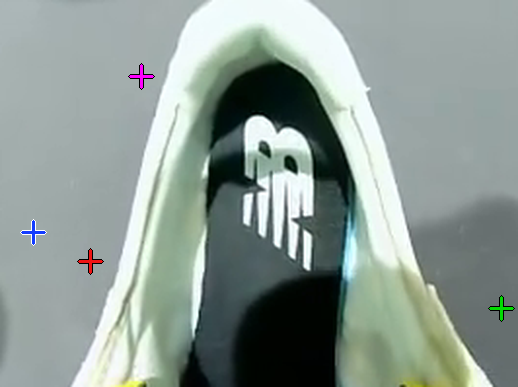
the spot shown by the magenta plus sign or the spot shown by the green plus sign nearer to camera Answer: The spot shown by the green plus sign.
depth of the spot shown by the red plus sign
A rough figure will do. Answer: About 21 cm.
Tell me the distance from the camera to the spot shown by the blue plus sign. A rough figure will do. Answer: About 21 cm.
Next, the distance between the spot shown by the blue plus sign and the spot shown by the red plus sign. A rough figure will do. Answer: About 4 cm.
